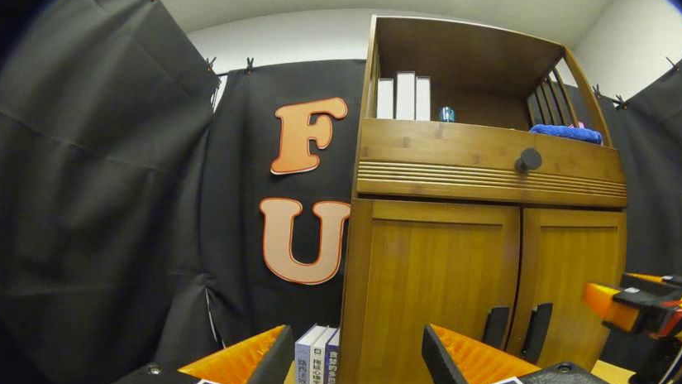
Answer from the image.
In three-dimensional space, how far apart are point (167, 36) and point (555, 91)? About 133.1 centimeters, straight-line.
Depth reading at point (383, 100)? It's about 54.0 centimeters away.
depth of point (181, 257) The camera is 76.4 centimeters from point (181, 257).
Depth of point (185, 136) from the viewer? It's about 84.0 centimeters away.
Which is farther away in this picture, point (555, 91) or point (167, 36)? It's point (167, 36).
